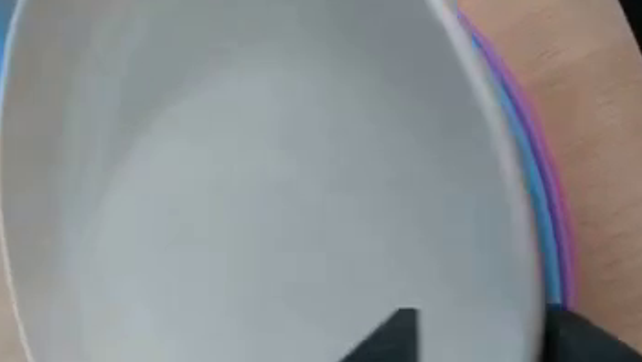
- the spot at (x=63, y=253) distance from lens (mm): 224
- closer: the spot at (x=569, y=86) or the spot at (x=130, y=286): spot at (x=569, y=86)
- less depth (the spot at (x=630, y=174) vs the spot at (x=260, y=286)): spot at (x=630, y=174)
